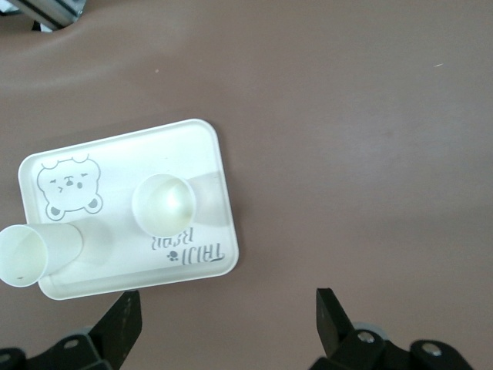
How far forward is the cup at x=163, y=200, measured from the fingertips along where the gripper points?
roughly 27.2 cm
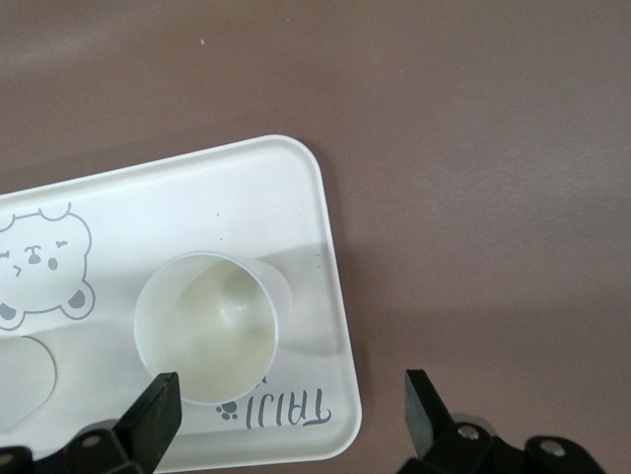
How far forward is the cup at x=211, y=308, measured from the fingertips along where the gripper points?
roughly 11.5 cm
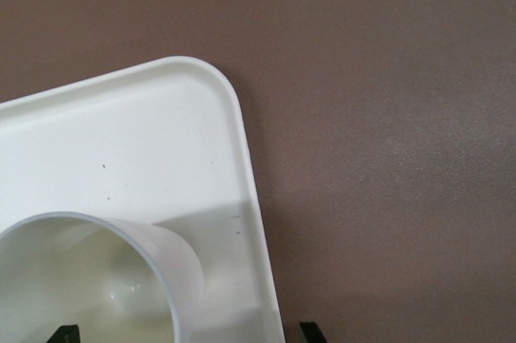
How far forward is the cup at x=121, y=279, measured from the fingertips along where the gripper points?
roughly 3.7 cm
